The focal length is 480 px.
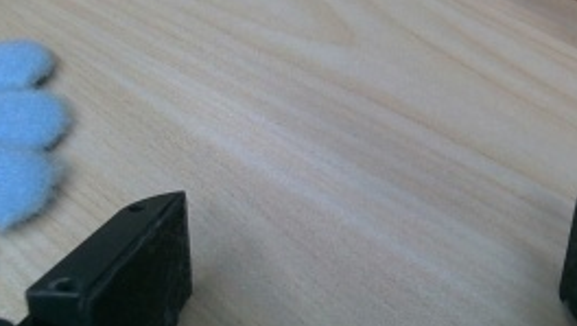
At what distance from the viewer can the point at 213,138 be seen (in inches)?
4.91

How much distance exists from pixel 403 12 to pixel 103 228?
10.8cm

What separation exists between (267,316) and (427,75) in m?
0.078

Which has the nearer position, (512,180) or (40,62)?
(512,180)

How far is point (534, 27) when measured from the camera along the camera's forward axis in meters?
0.137

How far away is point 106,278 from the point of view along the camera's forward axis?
0.208ft

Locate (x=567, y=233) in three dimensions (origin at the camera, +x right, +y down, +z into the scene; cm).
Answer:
(6.5, 1.6, 10.4)

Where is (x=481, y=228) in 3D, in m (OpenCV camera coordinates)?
(0.045, 0.015, 0.106)

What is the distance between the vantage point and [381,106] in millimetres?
126

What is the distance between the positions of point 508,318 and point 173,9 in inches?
4.97

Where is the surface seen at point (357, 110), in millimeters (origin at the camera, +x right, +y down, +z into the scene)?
(19, -14, 126)

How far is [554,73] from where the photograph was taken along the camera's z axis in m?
0.128

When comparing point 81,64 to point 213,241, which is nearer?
point 213,241

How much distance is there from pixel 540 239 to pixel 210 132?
3.35 inches

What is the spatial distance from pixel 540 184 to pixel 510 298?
0.101ft

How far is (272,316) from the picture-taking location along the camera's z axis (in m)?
0.100

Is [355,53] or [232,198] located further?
[355,53]

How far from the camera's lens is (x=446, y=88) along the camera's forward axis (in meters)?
0.128

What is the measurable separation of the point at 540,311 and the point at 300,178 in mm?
62

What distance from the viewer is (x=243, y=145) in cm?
12.3

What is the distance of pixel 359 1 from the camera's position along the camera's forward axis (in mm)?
147
